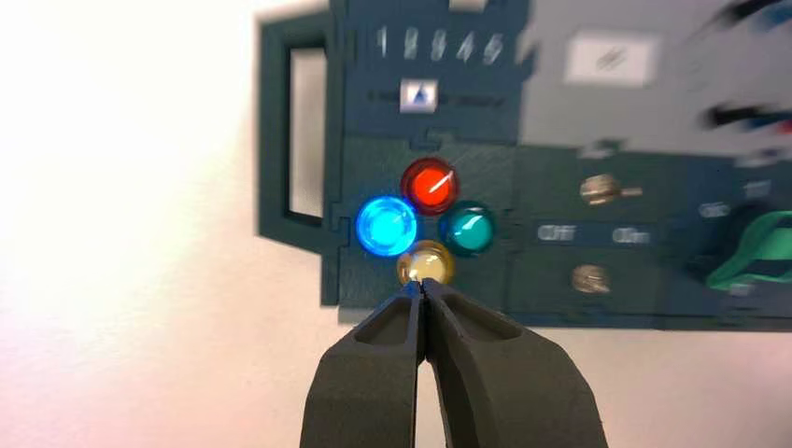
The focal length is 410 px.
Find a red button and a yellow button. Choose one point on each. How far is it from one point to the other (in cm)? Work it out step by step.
Red button: at (429, 187), depth ≈ 22.8 cm
Yellow button: at (425, 264), depth ≈ 23.2 cm
Offset across the image ≈ 4.4 cm
Depth offset = 23.2 − 22.8 = 0.4 cm
Straight-line distance = √(offset across the image² + depth offset²) = √(4.4² + 0.4²) = 4.4 cm
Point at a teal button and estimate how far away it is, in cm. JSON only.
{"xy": [467, 231], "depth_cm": 23.1}
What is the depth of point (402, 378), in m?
0.073
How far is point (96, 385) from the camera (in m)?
0.330
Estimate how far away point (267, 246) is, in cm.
32.1
